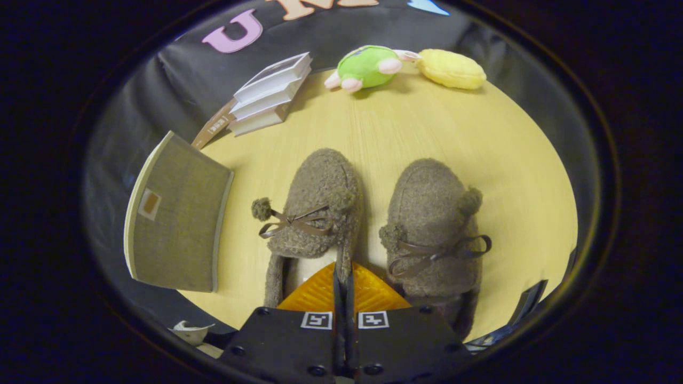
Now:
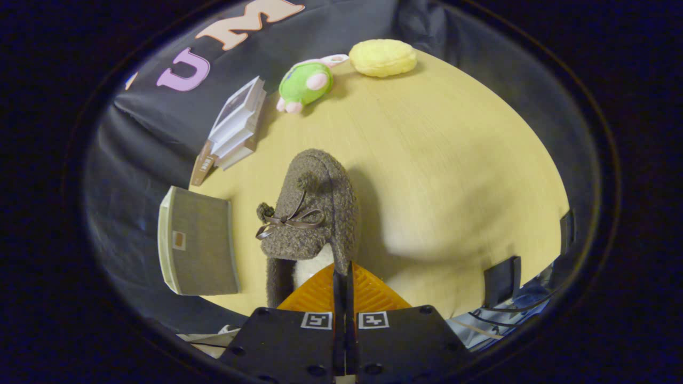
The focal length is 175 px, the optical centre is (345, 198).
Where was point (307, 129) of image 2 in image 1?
[358, 112]
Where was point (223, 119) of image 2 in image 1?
[259, 79]
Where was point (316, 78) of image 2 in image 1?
[392, 63]
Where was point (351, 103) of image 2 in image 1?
[412, 100]
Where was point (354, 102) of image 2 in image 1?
[415, 100]
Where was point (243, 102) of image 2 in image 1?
[291, 66]
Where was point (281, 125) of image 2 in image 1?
[323, 102]
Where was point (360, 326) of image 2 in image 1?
on the gripper
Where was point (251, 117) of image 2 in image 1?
[294, 83]
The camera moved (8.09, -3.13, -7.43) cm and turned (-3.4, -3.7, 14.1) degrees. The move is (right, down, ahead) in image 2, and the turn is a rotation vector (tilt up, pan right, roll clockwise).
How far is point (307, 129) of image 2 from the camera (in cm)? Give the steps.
Same point in image 1: (358, 112)
Lens distortion: too large to triangulate
Depth by eye: about 34.9 cm
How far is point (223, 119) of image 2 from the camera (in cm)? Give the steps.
Same point in image 1: (259, 79)
Lens distortion: too large to triangulate
Depth by eye: about 36.2 cm
